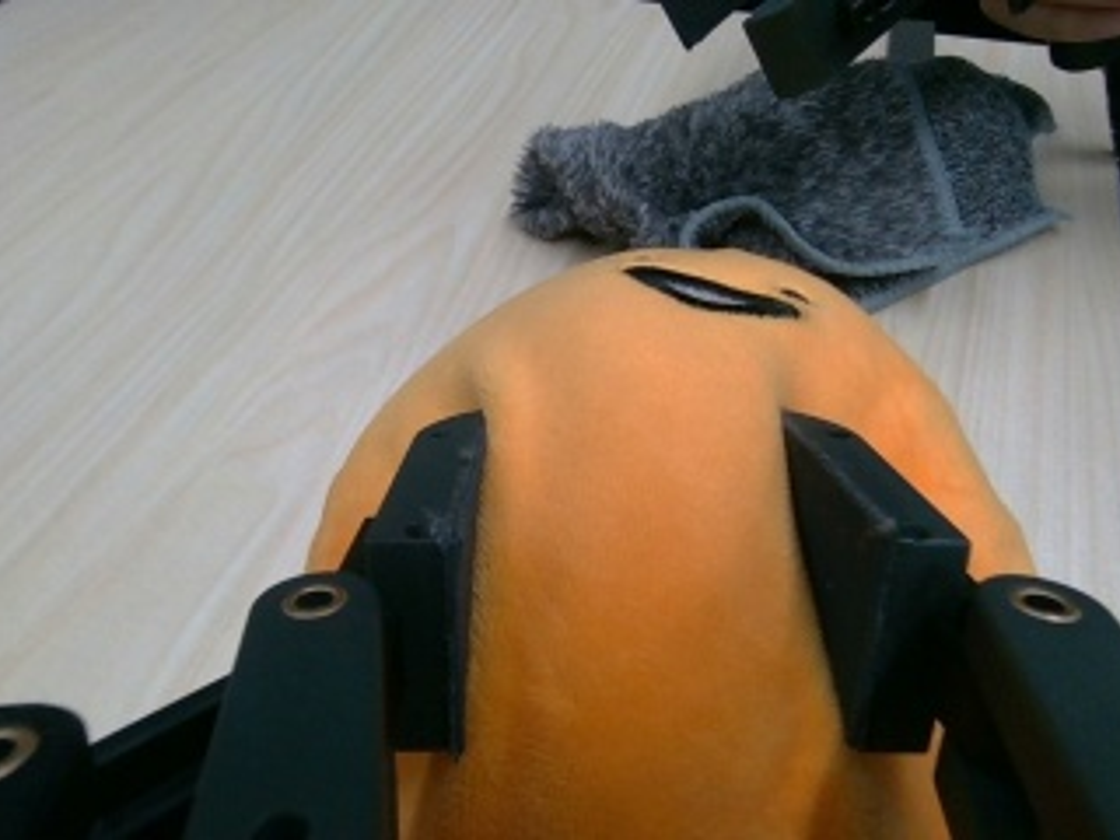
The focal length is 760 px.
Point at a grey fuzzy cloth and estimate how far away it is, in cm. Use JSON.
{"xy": [859, 180], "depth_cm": 24.8}
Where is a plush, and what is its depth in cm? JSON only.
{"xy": [652, 726], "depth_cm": 8.1}
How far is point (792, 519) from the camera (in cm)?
9.2
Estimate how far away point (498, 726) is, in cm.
8.3
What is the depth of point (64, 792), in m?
0.05
